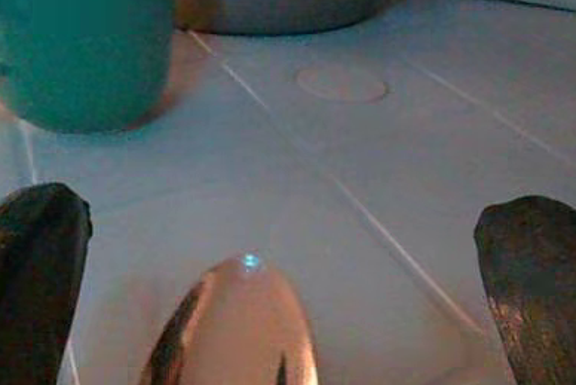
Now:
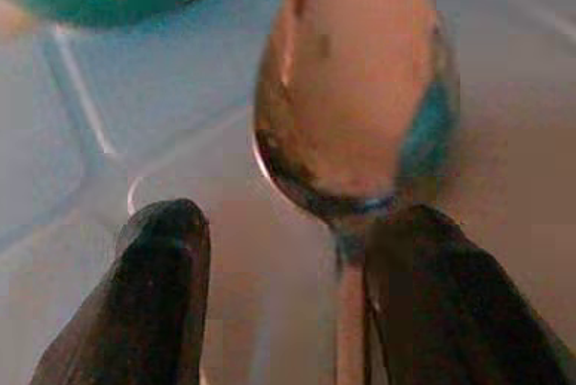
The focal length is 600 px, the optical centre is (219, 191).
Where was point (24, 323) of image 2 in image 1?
out of view
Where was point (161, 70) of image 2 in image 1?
[90, 166]
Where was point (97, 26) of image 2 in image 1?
[54, 128]
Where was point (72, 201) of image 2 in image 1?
hidden
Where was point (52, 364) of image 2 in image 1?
on the gripper
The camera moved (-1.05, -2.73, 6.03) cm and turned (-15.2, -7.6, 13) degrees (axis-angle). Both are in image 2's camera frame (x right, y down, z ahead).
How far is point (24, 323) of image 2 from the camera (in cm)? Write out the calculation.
In image 1: out of view, so can't triangulate
Depth by eye ≈ 10.7 cm
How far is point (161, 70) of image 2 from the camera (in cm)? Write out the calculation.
In image 1: (90, 166)
Lens distortion: small
Corrected for the turn = (90, 166) rotated by (15.2, 7.6, -13) degrees = (147, 26)
Shift in y = 26 − 70 = -44 px
Pixels from centre = 26 − 191 = -165 px
Depth = (focal length × move down − pixels from centre × move ahead) ÷ shift = (600 × (-2.73) − (-165) × 6.03) ÷ (-44) = (-1638 − (-994.95)) ÷ (-44) = -643.05 ÷ (-44) = 14.6 cm
